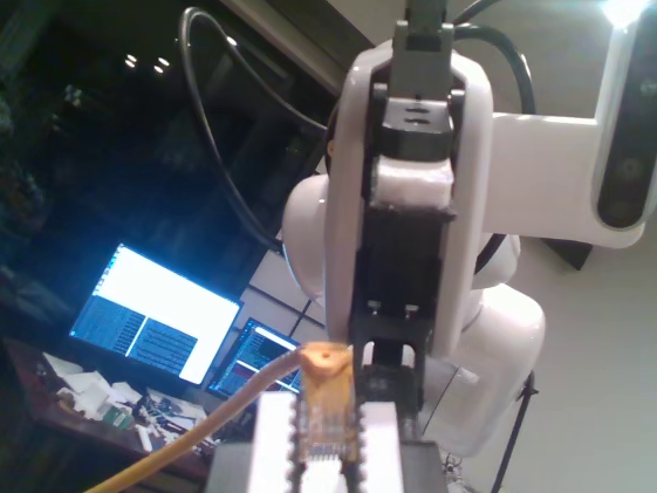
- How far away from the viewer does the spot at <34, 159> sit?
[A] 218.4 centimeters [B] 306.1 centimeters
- [B]
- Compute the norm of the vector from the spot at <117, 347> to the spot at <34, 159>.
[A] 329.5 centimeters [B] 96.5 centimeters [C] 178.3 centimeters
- [B]
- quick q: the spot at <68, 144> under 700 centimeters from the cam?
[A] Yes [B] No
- [A]
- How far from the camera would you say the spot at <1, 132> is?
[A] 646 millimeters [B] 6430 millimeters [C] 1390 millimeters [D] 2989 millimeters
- [D]
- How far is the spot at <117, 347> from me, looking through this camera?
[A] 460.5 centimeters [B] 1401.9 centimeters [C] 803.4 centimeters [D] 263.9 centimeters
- [D]
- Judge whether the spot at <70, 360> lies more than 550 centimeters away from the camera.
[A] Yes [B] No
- [B]
